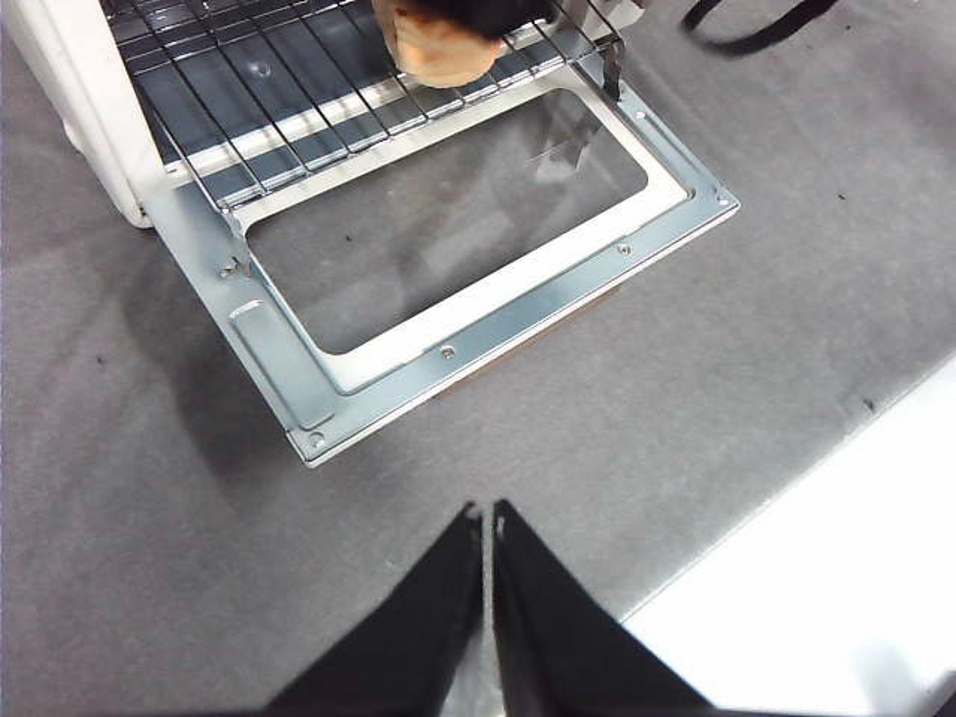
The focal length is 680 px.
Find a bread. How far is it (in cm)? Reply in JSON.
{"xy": [433, 48], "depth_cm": 34.6}
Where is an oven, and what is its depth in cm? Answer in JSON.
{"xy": [184, 156], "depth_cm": 33.3}
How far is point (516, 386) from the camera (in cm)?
37.8
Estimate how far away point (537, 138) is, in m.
0.456
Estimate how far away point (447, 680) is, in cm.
7.4
